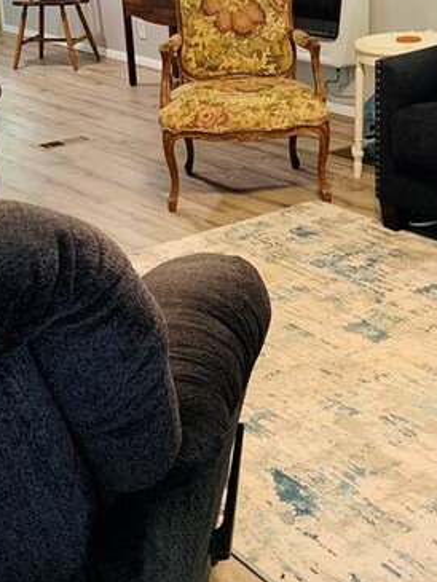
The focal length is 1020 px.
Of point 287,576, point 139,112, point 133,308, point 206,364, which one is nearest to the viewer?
point 133,308

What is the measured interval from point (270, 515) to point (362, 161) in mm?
2546

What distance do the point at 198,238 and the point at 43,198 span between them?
2.89ft

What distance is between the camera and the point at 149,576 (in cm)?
126

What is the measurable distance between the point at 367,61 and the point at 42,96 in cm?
263

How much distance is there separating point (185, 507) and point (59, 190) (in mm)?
3139

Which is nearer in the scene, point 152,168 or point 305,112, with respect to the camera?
point 305,112

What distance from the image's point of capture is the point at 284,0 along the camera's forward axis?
166 inches

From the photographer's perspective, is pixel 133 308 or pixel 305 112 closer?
pixel 133 308

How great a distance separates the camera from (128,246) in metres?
3.63

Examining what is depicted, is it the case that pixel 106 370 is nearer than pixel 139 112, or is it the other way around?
pixel 106 370

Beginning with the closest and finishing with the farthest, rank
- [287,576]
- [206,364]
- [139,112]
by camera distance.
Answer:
[206,364] → [287,576] → [139,112]

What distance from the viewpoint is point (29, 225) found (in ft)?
3.06

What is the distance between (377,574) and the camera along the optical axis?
1938 millimetres

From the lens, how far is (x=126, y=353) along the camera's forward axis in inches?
40.7

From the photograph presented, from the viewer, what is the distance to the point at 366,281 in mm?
3279

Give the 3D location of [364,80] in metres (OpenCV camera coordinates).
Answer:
(0.60, -0.86, 4.15)

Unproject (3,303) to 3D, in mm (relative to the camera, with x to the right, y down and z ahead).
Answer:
(-188, 11, 917)

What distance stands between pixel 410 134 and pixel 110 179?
1.51 meters

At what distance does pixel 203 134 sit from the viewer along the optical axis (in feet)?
12.8

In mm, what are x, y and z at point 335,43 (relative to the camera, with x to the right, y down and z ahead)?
(572, -1204, 4932)

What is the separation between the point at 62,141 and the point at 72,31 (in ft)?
8.44

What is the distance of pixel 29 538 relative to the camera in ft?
3.81
